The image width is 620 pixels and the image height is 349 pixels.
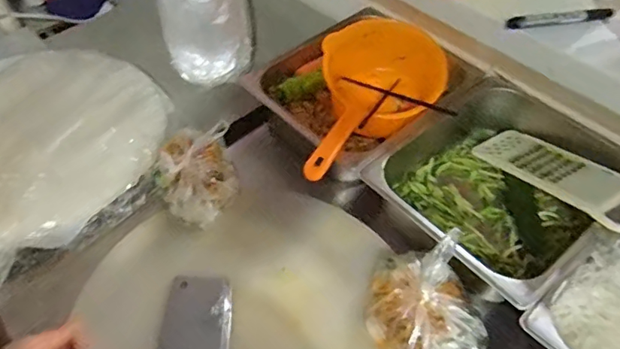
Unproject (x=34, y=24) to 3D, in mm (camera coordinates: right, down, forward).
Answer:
(-574, -312, 974)

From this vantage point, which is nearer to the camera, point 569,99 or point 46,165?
point 46,165

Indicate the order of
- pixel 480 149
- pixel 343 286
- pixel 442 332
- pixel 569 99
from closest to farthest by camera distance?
pixel 442 332, pixel 343 286, pixel 569 99, pixel 480 149

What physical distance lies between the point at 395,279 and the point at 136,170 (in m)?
0.41

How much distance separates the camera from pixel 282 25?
3.917 ft

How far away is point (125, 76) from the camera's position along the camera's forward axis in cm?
87.4

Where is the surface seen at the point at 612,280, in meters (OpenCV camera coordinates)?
(0.379, 0.133, 0.692)

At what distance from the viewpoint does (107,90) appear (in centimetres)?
84.1

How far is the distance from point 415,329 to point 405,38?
0.48 metres

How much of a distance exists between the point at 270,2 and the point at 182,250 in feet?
2.28

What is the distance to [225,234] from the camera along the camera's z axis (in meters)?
0.73

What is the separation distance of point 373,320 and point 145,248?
328 millimetres

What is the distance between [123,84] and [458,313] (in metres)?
0.64

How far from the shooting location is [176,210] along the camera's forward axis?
2.373ft

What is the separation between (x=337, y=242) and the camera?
0.72 meters

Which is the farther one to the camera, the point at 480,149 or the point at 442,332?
the point at 480,149

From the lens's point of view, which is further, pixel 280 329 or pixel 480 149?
pixel 480 149

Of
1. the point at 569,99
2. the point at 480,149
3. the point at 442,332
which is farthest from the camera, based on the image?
the point at 480,149

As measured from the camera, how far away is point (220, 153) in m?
0.76

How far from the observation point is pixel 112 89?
0.84 m

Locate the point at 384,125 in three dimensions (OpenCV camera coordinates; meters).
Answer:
(0.117, -0.080, 0.821)

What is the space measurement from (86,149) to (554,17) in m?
0.68

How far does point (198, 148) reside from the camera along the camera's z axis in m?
0.73
